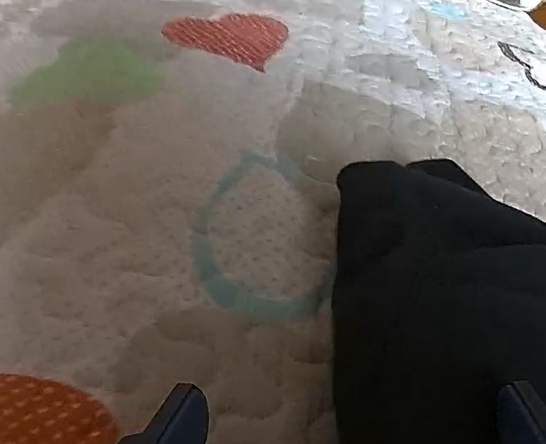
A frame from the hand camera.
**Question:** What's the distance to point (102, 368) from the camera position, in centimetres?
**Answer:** Roughly 14.6 cm.

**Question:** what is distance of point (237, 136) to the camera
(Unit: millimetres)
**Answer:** About 244 mm.

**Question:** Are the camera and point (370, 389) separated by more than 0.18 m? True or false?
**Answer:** False

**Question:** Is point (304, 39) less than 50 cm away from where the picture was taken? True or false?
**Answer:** True

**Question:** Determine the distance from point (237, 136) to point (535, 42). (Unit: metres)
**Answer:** roughly 0.480 m

